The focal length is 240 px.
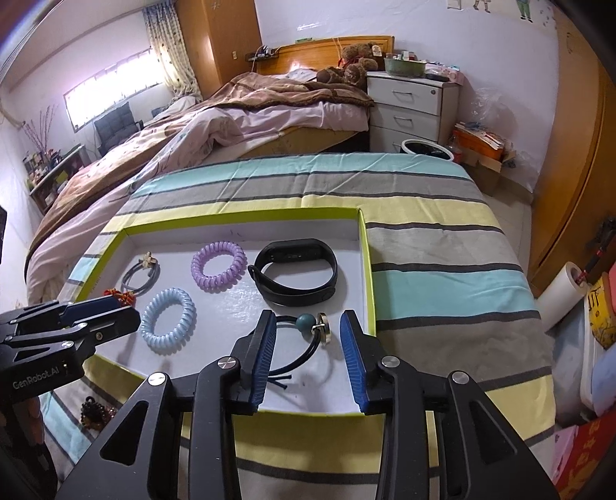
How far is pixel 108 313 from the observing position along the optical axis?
0.112 m

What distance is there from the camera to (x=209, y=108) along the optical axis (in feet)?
2.284

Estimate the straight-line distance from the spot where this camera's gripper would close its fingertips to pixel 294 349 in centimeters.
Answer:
3.0

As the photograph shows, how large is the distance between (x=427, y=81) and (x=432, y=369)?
1141mm

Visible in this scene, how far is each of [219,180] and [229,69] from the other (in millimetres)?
2230

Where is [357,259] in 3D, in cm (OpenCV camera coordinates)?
(4.1, 0.1, 19.0)

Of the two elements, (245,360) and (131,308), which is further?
(131,308)

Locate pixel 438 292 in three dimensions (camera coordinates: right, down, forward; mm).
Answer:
(100, 26, 158)

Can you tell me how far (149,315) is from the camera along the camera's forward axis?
6.56 inches

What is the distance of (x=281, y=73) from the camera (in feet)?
5.432

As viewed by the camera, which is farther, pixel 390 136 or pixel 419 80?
pixel 390 136

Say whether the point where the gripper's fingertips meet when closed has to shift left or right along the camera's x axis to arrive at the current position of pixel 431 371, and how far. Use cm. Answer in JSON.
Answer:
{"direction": "right", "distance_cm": 7.7}

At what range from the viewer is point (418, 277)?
171 mm

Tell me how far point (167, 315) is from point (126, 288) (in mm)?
81

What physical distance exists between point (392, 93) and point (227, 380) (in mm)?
1230

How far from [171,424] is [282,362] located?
9.4 centimetres

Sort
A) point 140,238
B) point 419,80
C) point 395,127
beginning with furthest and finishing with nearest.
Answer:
1. point 395,127
2. point 419,80
3. point 140,238

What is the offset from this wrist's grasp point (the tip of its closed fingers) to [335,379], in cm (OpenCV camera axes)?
(1.6, 3.7, 0.0)

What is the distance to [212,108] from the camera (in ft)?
2.226

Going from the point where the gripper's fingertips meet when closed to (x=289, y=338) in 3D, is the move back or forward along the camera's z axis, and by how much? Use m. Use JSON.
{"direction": "forward", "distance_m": 0.023}

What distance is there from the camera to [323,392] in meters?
0.125

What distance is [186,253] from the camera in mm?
221

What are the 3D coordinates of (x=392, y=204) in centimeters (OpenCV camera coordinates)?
(9.1, -5.6, 23.4)

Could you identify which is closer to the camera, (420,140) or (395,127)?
(420,140)

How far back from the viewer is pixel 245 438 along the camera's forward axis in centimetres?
10.9

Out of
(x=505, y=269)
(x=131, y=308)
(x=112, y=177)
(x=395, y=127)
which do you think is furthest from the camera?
(x=395, y=127)

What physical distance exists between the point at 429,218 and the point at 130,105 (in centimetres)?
305.8
